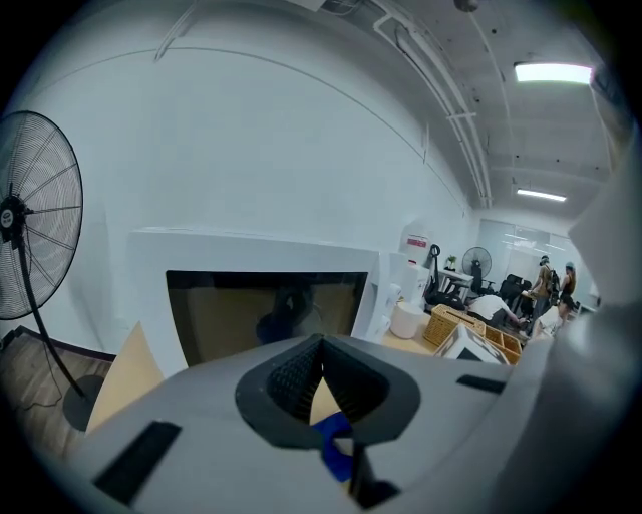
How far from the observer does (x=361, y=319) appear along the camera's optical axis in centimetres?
26.8

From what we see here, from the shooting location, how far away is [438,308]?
16.79 inches

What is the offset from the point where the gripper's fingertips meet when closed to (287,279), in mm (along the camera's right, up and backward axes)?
(-49, 28, -70)

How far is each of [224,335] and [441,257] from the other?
321.4 centimetres

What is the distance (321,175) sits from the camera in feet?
2.989

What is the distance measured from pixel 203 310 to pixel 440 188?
287.0 centimetres

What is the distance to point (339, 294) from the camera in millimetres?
231

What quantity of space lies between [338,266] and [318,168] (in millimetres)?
903

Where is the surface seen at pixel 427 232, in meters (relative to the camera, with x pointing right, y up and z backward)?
(1.099, 0.275, -1.362)

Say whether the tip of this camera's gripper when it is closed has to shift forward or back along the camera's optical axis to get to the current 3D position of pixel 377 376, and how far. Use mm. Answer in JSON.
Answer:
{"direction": "back", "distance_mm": 53}

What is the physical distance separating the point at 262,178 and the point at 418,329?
1.009 meters

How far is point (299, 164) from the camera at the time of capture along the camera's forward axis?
82.4cm

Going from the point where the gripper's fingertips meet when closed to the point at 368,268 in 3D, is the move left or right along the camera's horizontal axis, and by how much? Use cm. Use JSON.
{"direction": "right", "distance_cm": 7.1}

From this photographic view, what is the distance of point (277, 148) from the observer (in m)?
0.737

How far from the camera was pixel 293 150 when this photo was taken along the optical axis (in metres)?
0.784

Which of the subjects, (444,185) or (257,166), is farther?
(444,185)

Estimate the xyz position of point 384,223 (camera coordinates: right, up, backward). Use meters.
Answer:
(0.586, 0.329, -1.315)

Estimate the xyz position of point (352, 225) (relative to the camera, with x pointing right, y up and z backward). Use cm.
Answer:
(24.1, 25.8, -112.9)

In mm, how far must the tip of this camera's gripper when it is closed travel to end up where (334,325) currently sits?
150

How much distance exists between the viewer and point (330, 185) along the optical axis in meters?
0.960

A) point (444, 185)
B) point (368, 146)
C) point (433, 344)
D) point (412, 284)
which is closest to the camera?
point (433, 344)

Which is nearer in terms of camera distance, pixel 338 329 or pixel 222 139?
pixel 338 329

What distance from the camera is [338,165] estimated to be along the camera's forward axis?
95.7 centimetres

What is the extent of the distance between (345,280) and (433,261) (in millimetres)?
2457

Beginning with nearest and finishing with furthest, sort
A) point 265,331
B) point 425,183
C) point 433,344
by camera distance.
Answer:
point 265,331
point 433,344
point 425,183

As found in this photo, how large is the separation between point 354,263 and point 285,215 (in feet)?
2.394

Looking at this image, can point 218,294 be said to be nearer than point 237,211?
Yes
